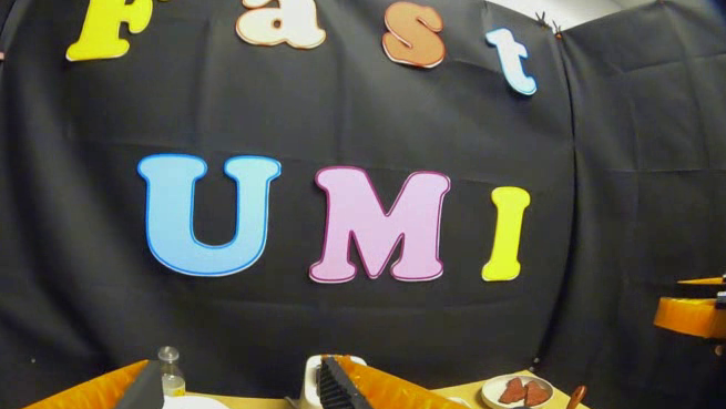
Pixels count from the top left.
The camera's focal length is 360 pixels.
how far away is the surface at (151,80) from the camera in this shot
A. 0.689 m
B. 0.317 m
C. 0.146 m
A
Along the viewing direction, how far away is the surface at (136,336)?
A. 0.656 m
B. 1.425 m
A
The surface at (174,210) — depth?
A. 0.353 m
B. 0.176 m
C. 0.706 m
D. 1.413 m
C
